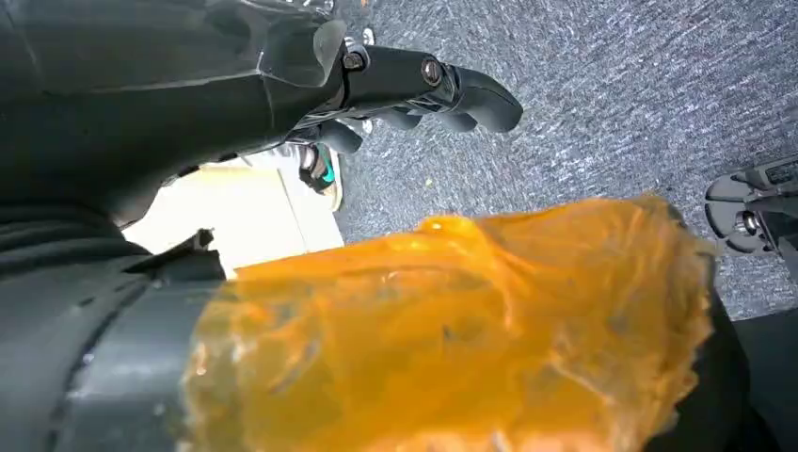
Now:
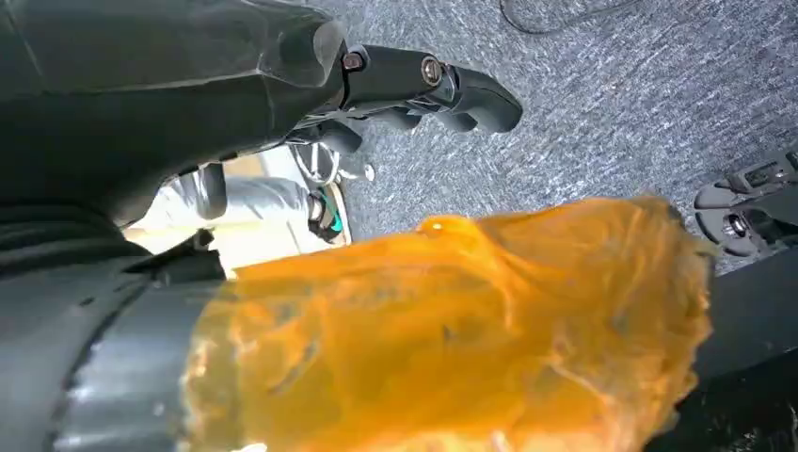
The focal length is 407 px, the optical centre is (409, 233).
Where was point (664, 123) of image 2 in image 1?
[689, 106]
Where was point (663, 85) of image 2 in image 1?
[696, 63]
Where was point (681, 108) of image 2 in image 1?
[710, 91]
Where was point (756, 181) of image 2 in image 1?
[775, 177]
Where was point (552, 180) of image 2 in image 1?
[560, 153]
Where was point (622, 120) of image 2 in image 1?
[644, 97]
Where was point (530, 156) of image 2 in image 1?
[539, 126]
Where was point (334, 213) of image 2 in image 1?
[327, 163]
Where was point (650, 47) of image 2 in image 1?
[689, 19]
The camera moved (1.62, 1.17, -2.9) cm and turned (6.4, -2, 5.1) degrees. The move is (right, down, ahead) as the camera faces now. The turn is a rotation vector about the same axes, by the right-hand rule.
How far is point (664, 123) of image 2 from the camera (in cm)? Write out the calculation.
Match in image 1: (689, 106)
Lens distortion: small
Without the rotation = (689, 106) rotated by (-6.4, 2, -5.1) degrees = (691, 127)
Shift in x = 691 − 664 = 27 px
Pixels from centre = 691 − 409 = 282 px
Depth = (focal length × move right − pixels from centre × move ahead) ÷ shift = (407 × 1.62 − 282 × (-2.9)) ÷ 27 = (659.34 − (-817.8)) ÷ 27 = 1477.14 ÷ 27 = 54.7 cm
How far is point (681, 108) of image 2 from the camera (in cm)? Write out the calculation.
Match in image 1: (710, 91)
Lens distortion: small
Without the rotation = (710, 91) rotated by (-6.4, 2, -5.1) degrees = (709, 111)
Shift in x = 709 − 681 = 28 px
Pixels from centre = 709 − 409 = 300 px
Depth = (focal length × move right − pixels from centre × move ahead) ÷ shift = (407 × 1.62 − 300 × (-2.9)) ÷ 28 = (659.34 − (-870)) ÷ 28 = 1529.34 ÷ 28 = 54.6 cm
